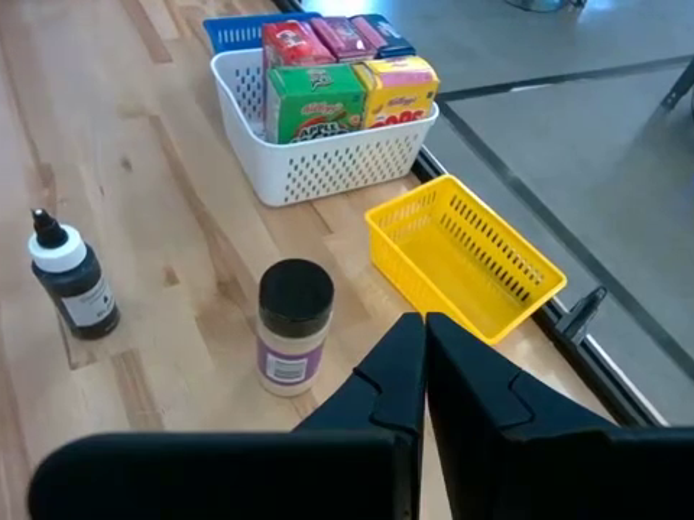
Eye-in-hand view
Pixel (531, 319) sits 42.2cm from the camera.
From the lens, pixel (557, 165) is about 199.8cm away.
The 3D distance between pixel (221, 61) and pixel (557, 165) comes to 187.3cm.
